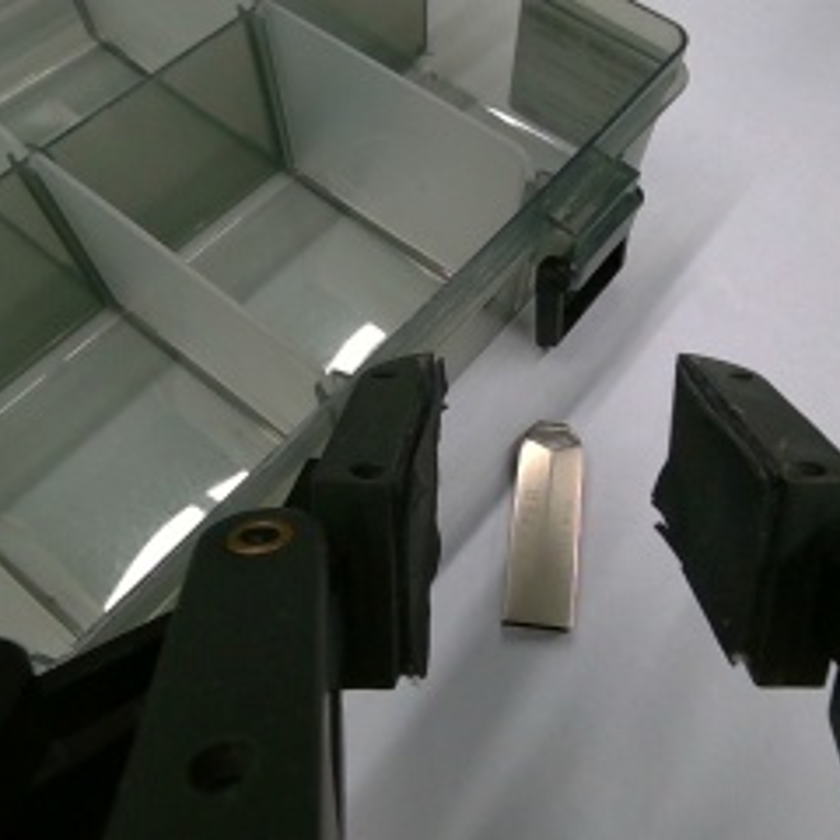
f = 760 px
how long the small silver metal USB stick is, in cm? A rough figure will do. -> 4
How far off is the open grey compartment box from whoever took this picture, in cm? A rough figure will do. -> 13
